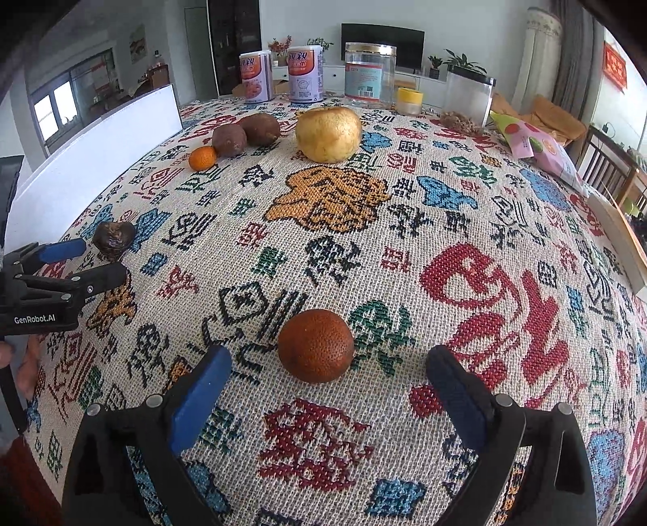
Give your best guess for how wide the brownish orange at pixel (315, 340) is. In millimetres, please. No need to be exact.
31 mm.
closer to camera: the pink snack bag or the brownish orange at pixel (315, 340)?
The brownish orange.
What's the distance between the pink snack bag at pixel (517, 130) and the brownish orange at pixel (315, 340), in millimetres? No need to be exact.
429 mm.
